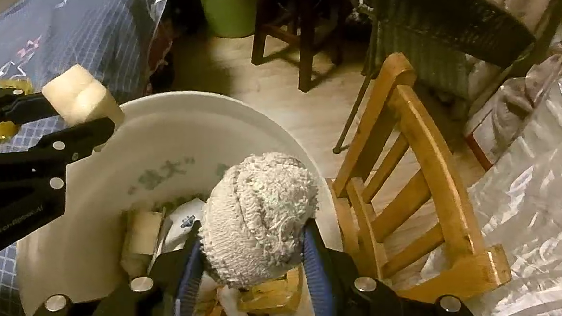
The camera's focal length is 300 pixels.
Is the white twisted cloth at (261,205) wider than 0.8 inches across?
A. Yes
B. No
A

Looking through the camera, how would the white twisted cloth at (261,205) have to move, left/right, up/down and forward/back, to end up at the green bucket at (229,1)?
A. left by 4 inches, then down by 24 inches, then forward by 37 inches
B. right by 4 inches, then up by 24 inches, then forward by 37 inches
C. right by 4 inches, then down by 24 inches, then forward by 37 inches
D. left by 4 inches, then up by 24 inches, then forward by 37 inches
D

